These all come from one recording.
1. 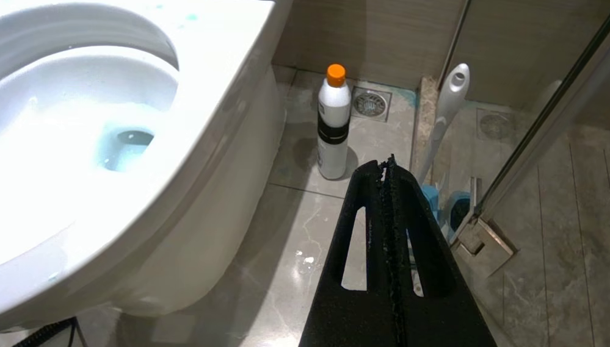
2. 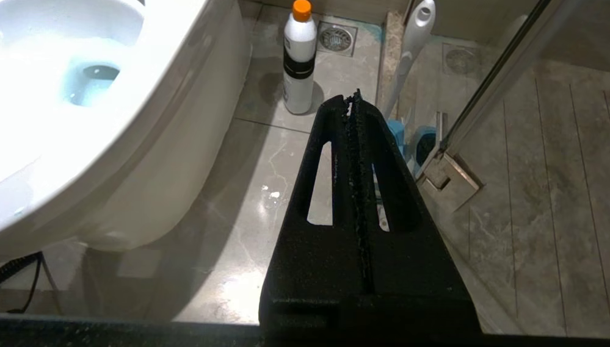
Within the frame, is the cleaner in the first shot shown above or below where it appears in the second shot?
below

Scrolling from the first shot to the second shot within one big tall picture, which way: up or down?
down

